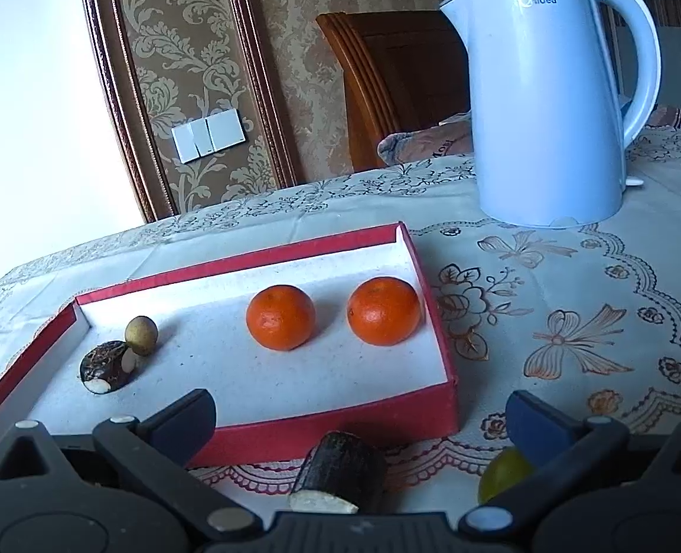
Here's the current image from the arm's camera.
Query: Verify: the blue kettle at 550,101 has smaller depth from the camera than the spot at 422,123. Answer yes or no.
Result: Yes
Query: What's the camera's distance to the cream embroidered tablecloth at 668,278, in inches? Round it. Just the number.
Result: 9
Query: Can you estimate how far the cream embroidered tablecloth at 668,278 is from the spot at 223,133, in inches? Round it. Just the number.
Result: 39
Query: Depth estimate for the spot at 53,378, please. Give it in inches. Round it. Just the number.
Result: 12
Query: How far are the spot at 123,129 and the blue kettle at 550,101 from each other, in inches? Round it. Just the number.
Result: 34
